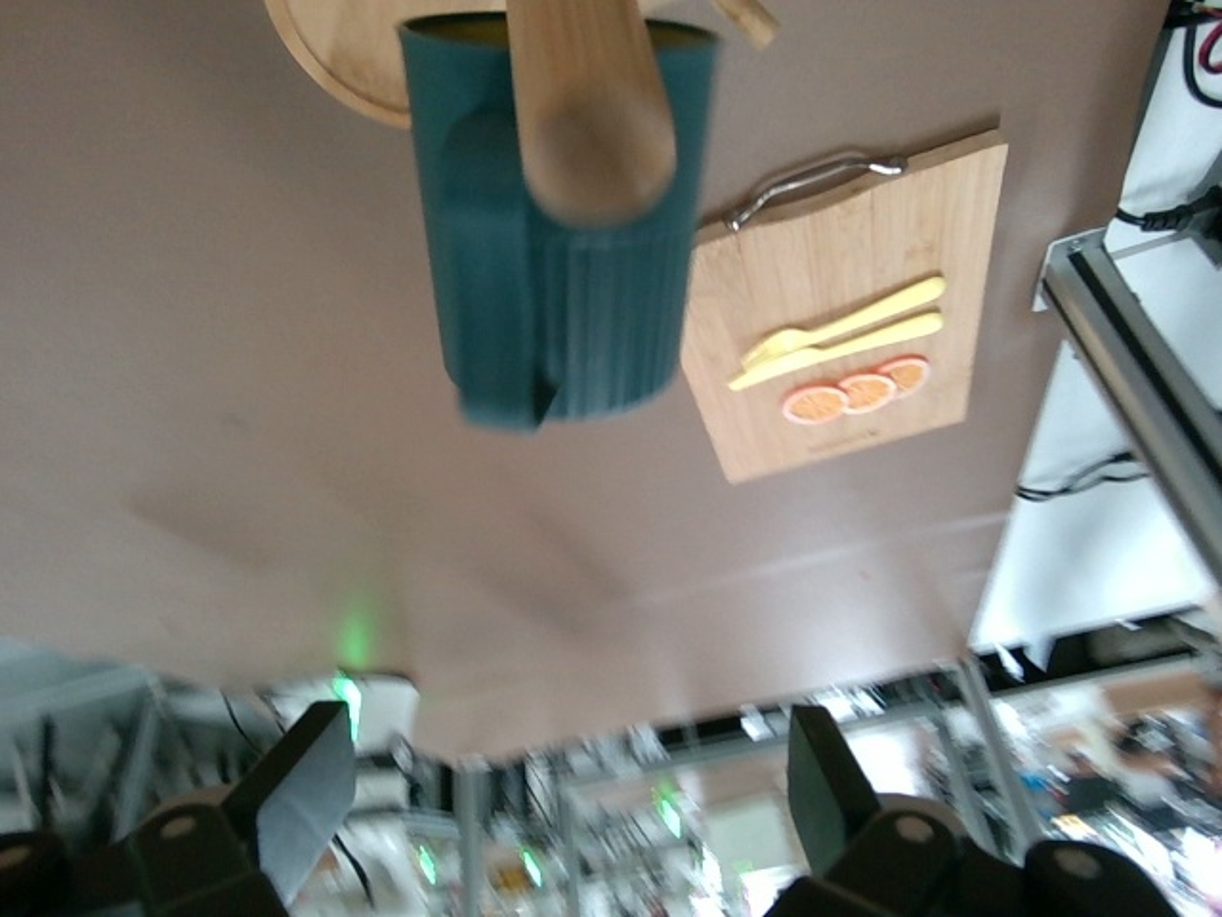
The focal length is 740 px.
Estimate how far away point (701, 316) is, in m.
0.549
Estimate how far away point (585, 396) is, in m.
0.189
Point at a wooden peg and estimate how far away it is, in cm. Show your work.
Pixel: (594, 115)
Opposite edges: (516, 117), (668, 103)
Span in the image = √((668 − 516)² + (117 − 103)²) = 153 px
Physical span ≈ 2.4 cm
Distance = focal length × physical span / span in the image = 740 × 2.4 / 153 = 11.6 cm
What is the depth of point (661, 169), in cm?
12.2
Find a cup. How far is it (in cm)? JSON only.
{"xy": [554, 268], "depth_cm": 15.8}
